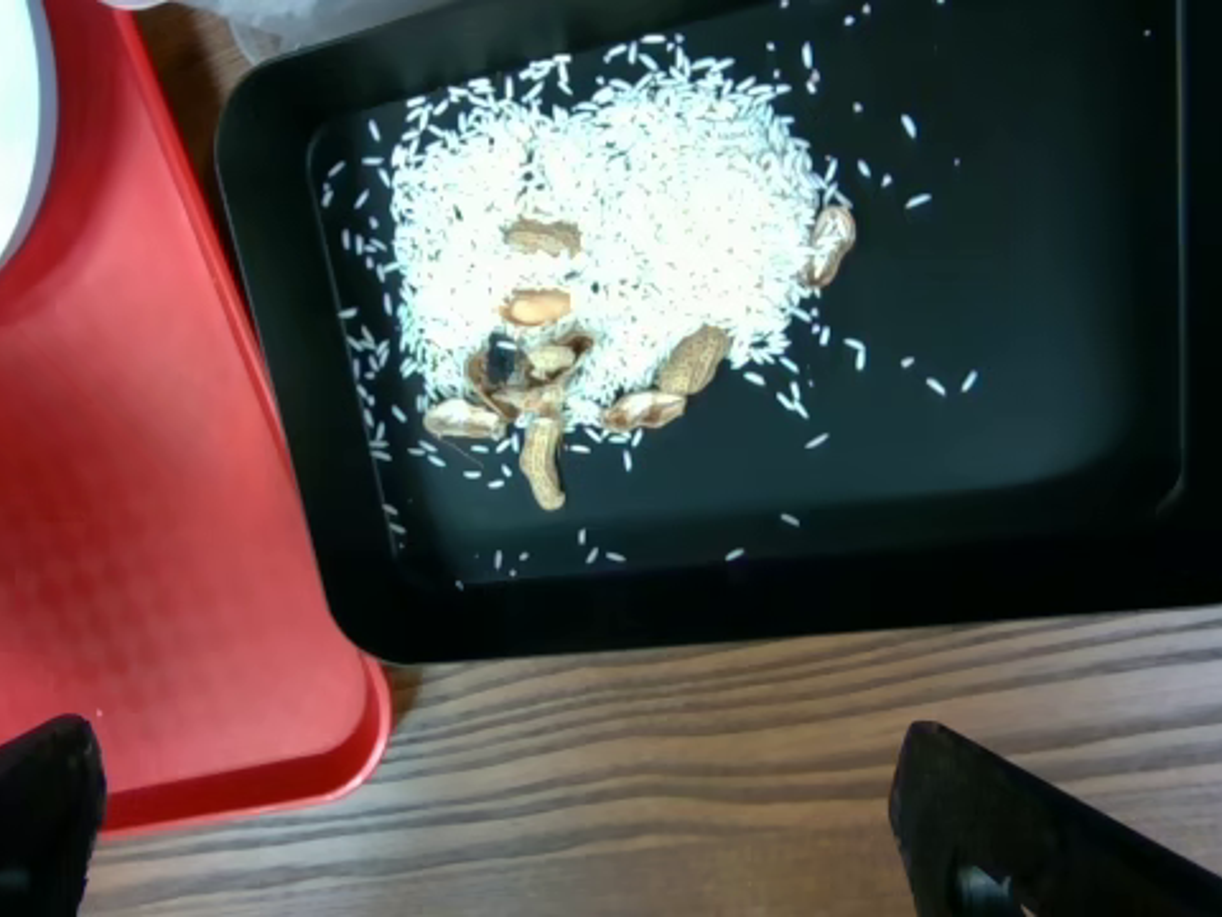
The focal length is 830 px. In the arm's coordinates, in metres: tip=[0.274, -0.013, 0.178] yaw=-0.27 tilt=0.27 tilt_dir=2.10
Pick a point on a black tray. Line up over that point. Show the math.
Black tray: at (1083, 487)
Spot straight below the gripper: (611, 433)
Error right in the picture ≈ 0.139 m
Error up in the picture ≈ -0.009 m
Picture right, in the arm's axes = (cos(yaw), sin(yaw)) = (cos(-0.27), sin(-0.27)) = (0.964, -0.267)
Picture up, in the arm's axes = (-sin(yaw), cos(yaw)) = (0.267, 0.964)
Move = error right * picture right + error up * picture up = 0.139 * (0.964, -0.267) + (-0.009) * (0.267, 0.964) = (0.132, -0.046) m
New position = tip + move = (0.274, -0.013) + (0.132, -0.046) = (0.406, -0.059) m
Distance to move = sqrt(0.132^2 + (-0.046)^2) = 0.140 m
Lined up before moving (within 0.02 m)? 0.140 >= 0.02, so no
